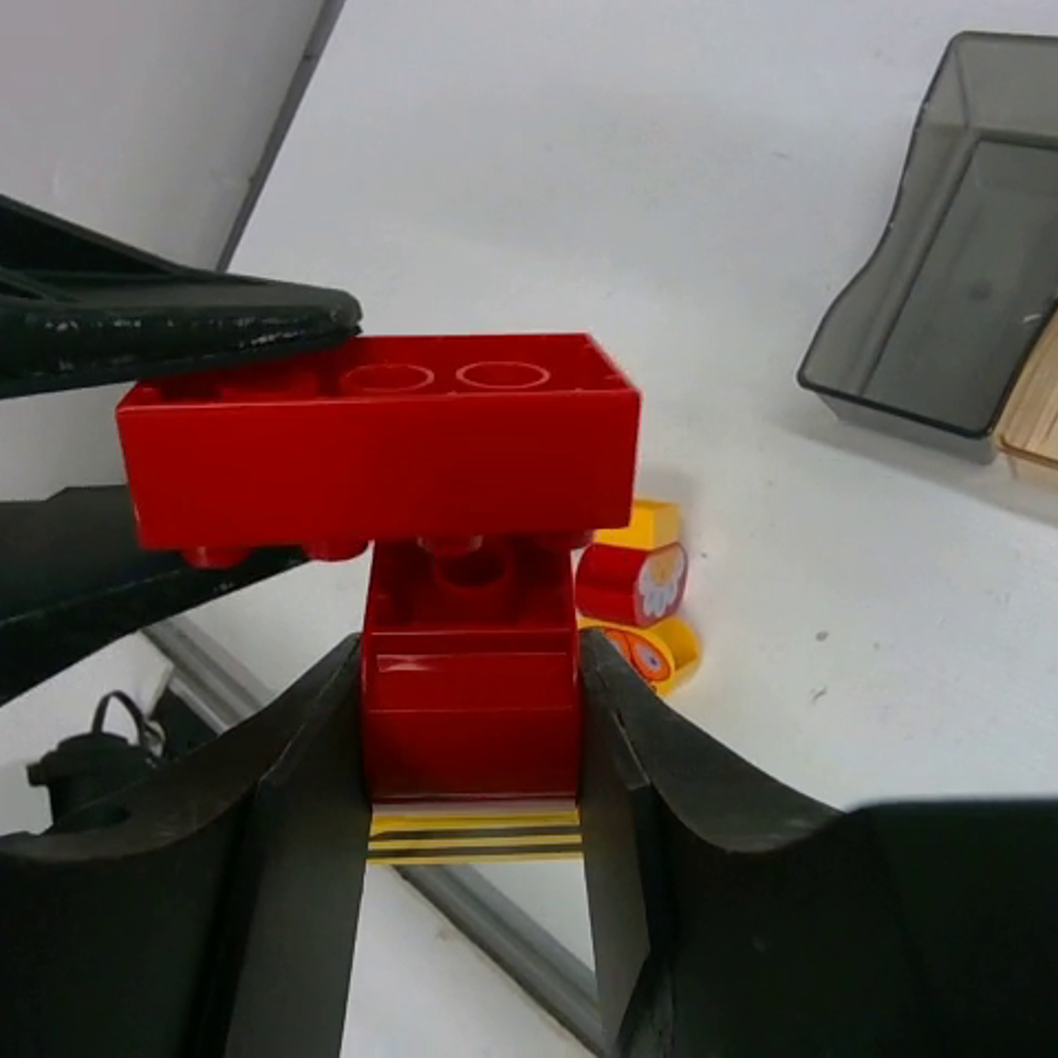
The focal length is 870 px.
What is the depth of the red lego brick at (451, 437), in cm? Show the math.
Physical size: about 6.5 cm
Edge pixels: (124, 455), (636, 428)
Size in pixels = sqrt((636 - 124)^2 + (455 - 428)^2) = 513 px
Depth = focal length * physical size / size in pixels = 870 * 6.5 / 513 = 11.0 cm
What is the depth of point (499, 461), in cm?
11.3
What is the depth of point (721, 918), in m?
0.05
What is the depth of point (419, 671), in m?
0.13
